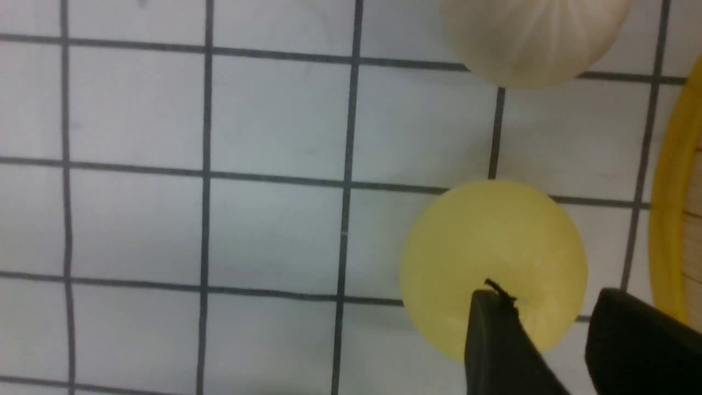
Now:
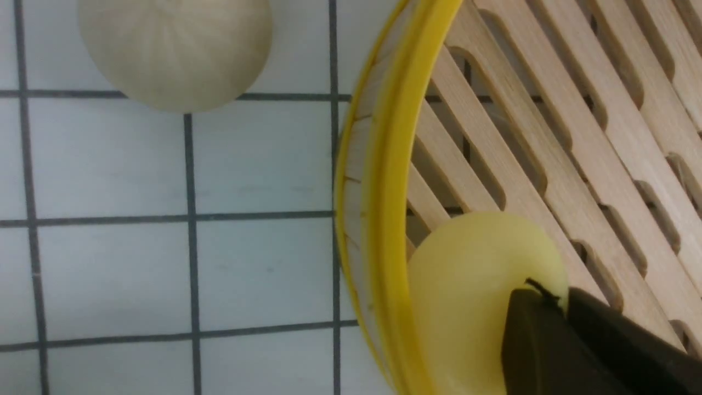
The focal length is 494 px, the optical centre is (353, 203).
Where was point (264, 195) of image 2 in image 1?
[565, 178]
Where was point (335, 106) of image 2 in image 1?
[655, 89]
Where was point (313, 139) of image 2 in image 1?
[627, 123]
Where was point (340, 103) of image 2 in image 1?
[662, 86]
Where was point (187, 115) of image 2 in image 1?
[502, 88]
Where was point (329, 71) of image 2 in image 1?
[657, 51]
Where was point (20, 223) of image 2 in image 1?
[336, 184]
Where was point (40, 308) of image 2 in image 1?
[343, 264]
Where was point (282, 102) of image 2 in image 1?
[600, 82]
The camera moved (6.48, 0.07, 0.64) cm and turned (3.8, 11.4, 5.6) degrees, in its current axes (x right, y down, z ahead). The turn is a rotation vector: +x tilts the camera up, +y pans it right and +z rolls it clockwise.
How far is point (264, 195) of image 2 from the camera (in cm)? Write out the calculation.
Match in image 1: (565, 178)
Lens distortion: small
Without the rotation = (565, 178) rotated by (-3.8, -11.4, -5.6) degrees = (455, 197)
Shift in x = 455 - 264 = 191 px
Pixels from centre = 455 - 353 = 102 px
Depth = (focal length * move right - pixels from centre * move ahead) / shift = (494 * 6.48 - 102 * 0.64) / 191 = (3201.12 - 65.28) / 191 = 3135.84 / 191 = 16.4 cm
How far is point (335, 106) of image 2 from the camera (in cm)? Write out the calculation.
Match in image 1: (655, 89)
Lens distortion: small
Without the rotation = (655, 89) rotated by (-3.8, -11.4, -5.6) degrees = (521, 110)
Shift in x = 521 - 335 = 186 px
Pixels from centre = 521 - 353 = 168 px
Depth = (focal length * move right - pixels from centre * move ahead) / shift = (494 * 6.48 - 168 * 0.64) / 186 = (3201.12 - 107.52) / 186 = 3093.6 / 186 = 16.6 cm
